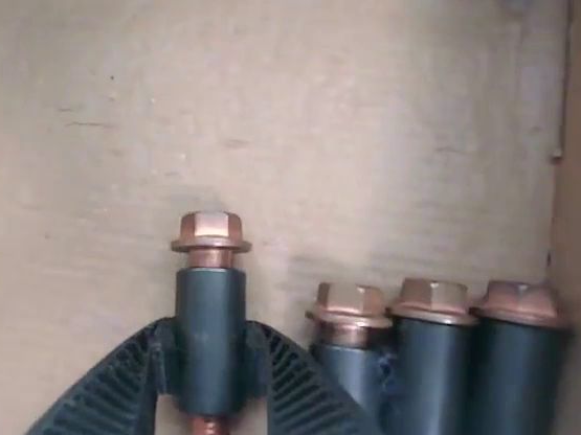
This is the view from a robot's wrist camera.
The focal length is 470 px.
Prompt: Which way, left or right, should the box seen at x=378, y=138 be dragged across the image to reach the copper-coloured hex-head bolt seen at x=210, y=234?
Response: Left

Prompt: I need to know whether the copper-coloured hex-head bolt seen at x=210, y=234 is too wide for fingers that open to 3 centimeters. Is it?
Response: No

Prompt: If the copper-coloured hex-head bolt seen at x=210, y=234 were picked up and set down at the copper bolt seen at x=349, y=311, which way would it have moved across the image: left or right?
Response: Right

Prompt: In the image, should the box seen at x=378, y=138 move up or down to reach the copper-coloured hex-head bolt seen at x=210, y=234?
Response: Down

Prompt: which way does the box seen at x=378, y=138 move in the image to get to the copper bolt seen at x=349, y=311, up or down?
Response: Down

